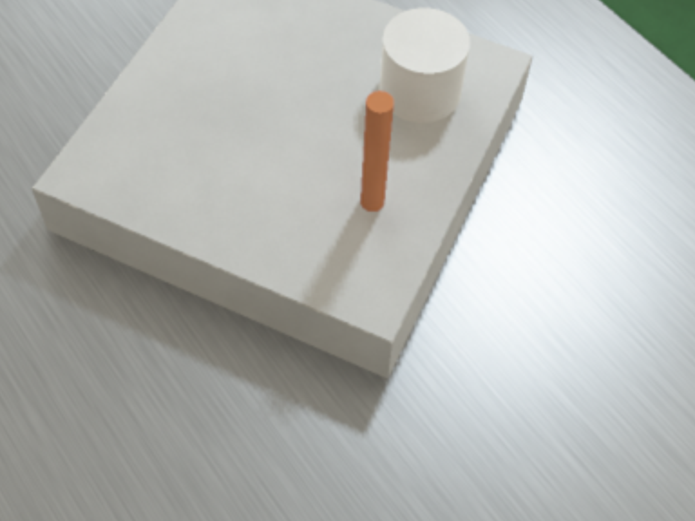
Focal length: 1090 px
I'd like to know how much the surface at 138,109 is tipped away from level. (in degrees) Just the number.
0
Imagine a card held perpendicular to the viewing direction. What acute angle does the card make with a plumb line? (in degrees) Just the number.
59
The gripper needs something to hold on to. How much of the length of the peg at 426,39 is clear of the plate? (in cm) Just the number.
2.8
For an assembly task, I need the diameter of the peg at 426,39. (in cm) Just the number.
3.1
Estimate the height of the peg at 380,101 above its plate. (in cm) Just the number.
5.6
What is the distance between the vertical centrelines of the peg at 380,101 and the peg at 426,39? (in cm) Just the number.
5.5
